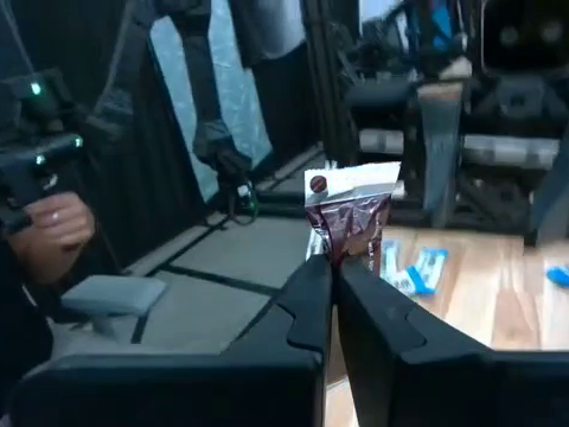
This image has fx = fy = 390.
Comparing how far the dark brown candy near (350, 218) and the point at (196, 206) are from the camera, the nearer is the dark brown candy near (350, 218).
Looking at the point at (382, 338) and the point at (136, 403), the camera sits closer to the point at (136, 403).
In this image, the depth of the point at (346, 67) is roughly 1.7ft.
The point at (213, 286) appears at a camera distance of 7.1ft.
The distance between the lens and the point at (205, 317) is 6.3ft.
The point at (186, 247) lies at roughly 8.9ft from the camera.
